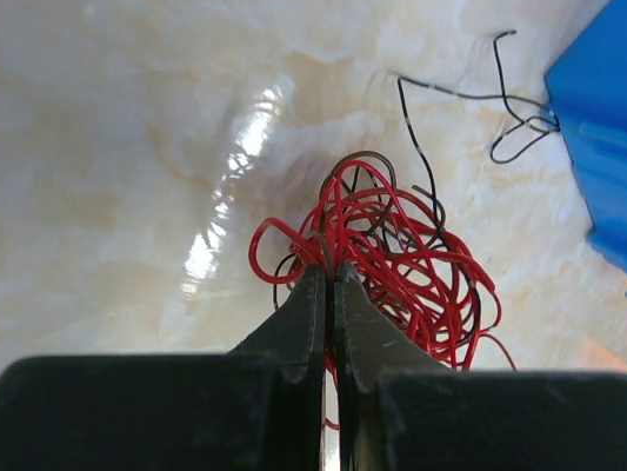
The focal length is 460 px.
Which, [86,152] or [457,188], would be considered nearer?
[86,152]

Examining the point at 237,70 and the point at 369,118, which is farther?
the point at 369,118

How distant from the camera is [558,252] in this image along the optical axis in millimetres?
329

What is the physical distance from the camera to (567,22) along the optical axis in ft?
0.767

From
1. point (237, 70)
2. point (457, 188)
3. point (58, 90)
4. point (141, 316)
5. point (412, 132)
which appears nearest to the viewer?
point (58, 90)

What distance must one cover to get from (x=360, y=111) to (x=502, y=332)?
0.738 feet

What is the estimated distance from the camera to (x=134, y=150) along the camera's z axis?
0.161 m

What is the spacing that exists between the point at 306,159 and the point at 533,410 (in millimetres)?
171

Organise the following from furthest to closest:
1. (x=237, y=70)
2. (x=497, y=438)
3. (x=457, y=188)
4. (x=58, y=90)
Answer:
(x=457, y=188) > (x=237, y=70) > (x=58, y=90) > (x=497, y=438)

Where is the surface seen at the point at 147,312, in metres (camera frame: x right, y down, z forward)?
(-0.068, 0.031, 0.191)

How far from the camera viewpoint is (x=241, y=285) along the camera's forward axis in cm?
20.7

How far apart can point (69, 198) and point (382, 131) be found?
129 millimetres

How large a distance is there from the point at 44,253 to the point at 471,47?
0.653ft

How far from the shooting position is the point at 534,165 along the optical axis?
0.893ft

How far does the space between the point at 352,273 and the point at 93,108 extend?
0.323 feet

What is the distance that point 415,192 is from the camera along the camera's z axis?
0.768 ft

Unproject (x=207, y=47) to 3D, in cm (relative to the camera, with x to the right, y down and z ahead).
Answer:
(-3.6, -6.5, 15.7)

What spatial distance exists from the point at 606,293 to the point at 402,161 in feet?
0.971

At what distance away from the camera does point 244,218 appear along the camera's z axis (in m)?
0.193

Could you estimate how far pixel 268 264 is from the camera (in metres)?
0.209

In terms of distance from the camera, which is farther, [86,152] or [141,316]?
[141,316]

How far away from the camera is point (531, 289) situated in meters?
0.332

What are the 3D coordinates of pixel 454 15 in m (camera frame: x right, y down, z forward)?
(0.063, -0.098, 0.199)
